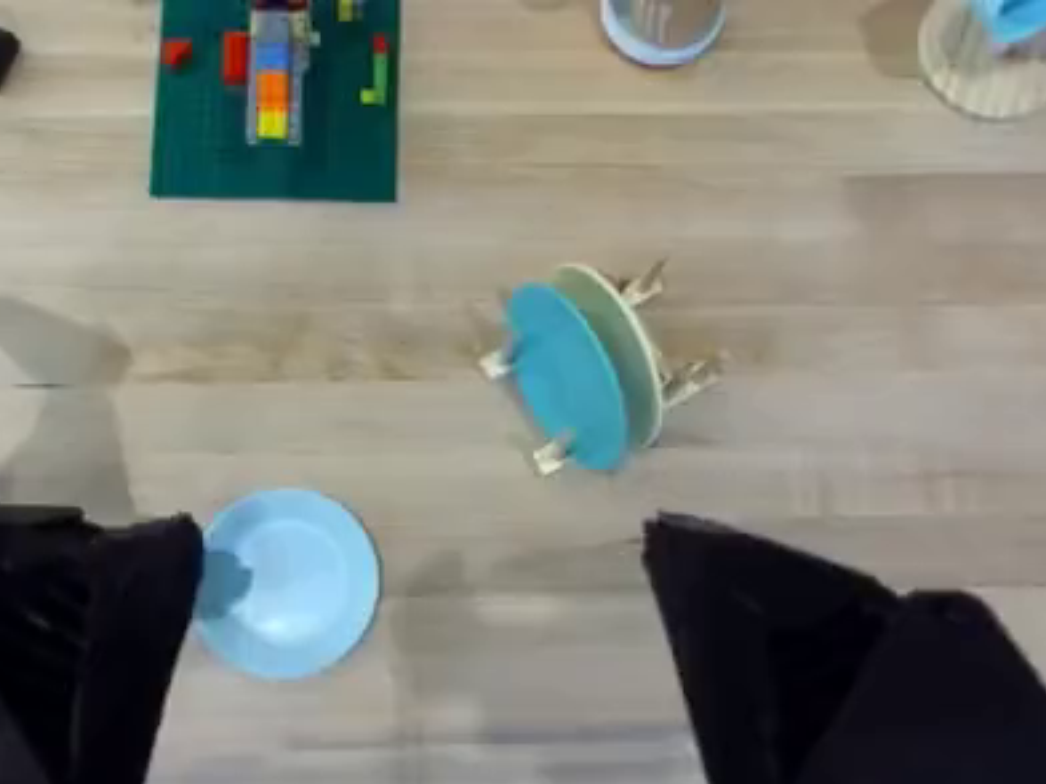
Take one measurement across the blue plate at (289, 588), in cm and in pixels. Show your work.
Physical size ≈ 11.2 cm
Edge pixels: (286, 492), (286, 678)
Size in the image = 678 − 492 = 186 px
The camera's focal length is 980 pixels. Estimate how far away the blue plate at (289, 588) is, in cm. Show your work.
Depth = focal length × physical size / size in the image = 980 × 11.2 / 186 = 59.0 cm
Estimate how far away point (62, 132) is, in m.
0.643
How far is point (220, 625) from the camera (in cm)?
58.8
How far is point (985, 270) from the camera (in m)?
0.635
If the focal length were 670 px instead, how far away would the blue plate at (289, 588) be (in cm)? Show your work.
Depth = focal length × physical size / size in the image = 670 × 11.2 / 186 = 40.3 cm
